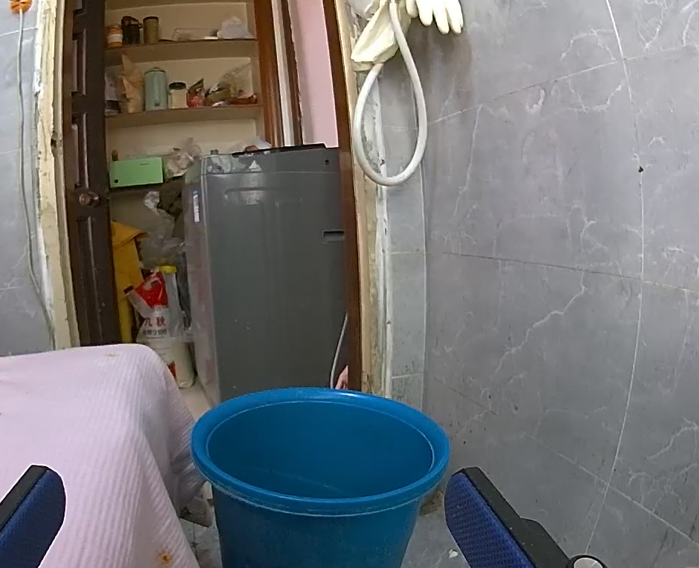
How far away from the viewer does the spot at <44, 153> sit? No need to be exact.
It's 30 inches away.
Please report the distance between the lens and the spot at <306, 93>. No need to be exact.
It's 75 inches away.
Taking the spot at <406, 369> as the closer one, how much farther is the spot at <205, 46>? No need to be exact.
Around 37 inches, I think.
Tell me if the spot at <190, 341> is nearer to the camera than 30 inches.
nope
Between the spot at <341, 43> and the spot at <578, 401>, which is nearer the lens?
The nearer one is the spot at <578, 401>.
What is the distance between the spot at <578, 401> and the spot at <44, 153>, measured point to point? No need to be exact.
Roughly 43 inches.
